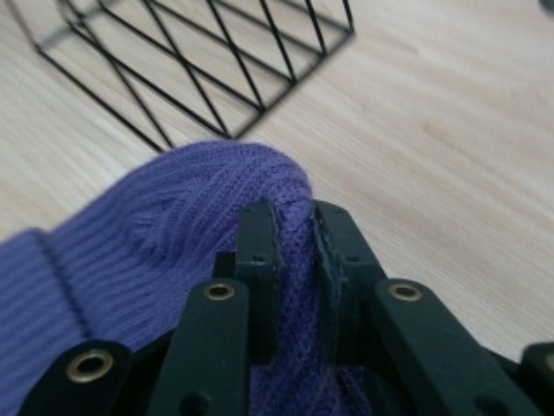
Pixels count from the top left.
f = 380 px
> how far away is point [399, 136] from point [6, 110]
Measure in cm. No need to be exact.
27 centimetres
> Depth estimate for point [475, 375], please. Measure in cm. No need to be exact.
5 centimetres
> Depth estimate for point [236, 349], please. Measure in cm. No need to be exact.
6 centimetres
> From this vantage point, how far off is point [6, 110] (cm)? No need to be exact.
26 centimetres
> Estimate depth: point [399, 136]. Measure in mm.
229 millimetres
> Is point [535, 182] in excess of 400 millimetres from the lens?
no
